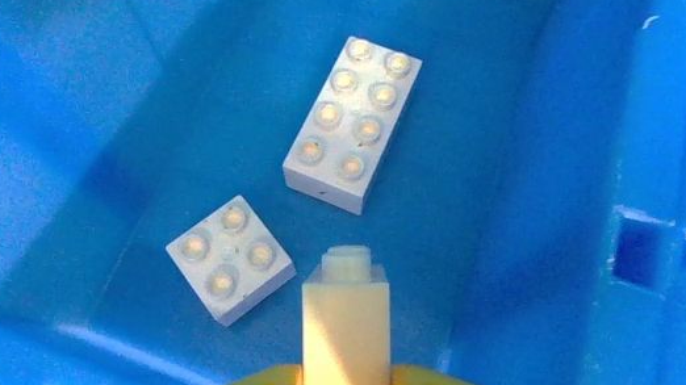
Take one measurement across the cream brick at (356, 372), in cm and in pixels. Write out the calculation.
Physical span ≈ 1.5 cm
Edge pixels: (302, 372), (390, 372)
Span in the image = 390 - 302 = 88 px
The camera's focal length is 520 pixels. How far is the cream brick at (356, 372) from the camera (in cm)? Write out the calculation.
Depth = focal length * physical span / span in the image = 520 * 1.5 / 88 = 8.9 cm
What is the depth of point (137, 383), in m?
0.129
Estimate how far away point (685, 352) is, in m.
0.076
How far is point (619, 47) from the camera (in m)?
0.108
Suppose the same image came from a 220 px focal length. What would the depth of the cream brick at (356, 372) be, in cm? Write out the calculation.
Depth = focal length * physical span / span in the image = 220 * 1.5 / 88 = 3.8 cm
